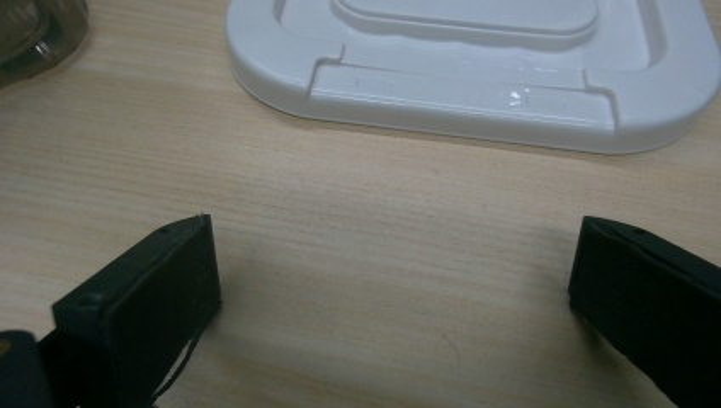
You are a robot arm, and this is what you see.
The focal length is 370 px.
Weighing the point at column 546, row 369 against the point at column 305, row 123 for camera distance, the nearer is the point at column 546, row 369.
Weighing the point at column 124, row 223 against the lid @ column 475, row 58 for camera distance, the nearer is the point at column 124, row 223.
Weighing the point at column 289, row 303 against the point at column 184, row 111 for camera distance, the nearer is the point at column 289, row 303.
